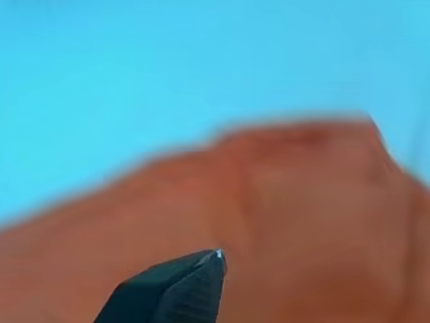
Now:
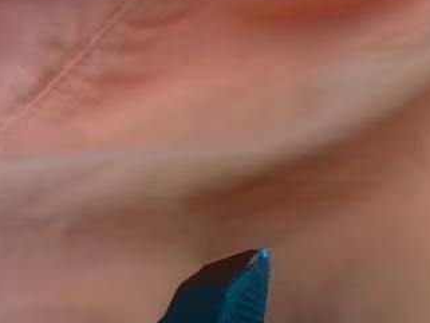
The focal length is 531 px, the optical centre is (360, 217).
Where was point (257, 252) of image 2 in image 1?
on the gripper
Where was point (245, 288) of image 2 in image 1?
on the gripper
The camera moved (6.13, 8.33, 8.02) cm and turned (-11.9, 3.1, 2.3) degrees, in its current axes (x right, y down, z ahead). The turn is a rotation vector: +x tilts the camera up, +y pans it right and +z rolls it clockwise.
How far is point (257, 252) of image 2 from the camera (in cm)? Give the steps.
Same point in image 1: it moves with the camera, so can't triangulate
Depth ≈ 8.7 cm
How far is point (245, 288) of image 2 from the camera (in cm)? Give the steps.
Same point in image 1: it moves with the camera, so can't triangulate
Depth ≈ 8.4 cm
